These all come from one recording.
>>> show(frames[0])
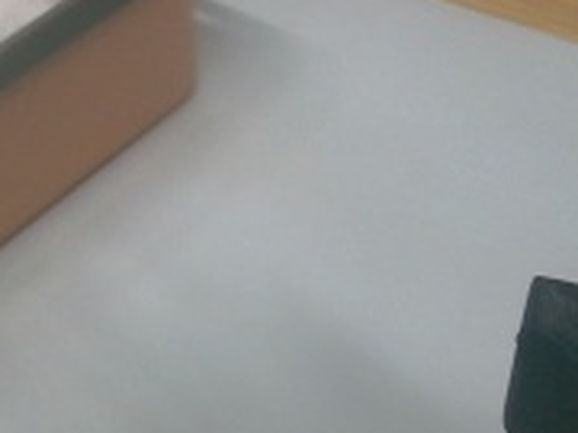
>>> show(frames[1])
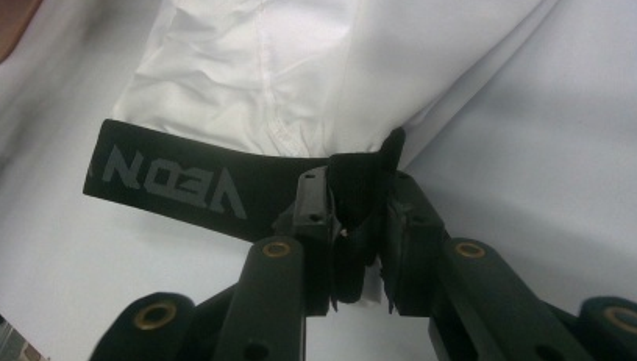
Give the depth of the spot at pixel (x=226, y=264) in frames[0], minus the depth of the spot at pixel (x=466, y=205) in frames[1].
0.155 m
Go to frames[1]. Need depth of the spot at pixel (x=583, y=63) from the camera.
about 0.123 m
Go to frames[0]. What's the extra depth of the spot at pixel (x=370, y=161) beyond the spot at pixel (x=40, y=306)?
about 0.052 m
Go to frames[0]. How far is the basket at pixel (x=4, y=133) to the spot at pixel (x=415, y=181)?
about 0.169 m
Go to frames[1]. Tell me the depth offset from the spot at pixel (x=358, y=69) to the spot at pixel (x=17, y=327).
about 0.070 m
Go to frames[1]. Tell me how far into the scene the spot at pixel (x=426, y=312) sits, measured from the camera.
about 0.077 m
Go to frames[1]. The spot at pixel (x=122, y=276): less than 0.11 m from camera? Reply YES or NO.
NO
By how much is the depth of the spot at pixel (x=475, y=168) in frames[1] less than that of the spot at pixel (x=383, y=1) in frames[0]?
0.270 m
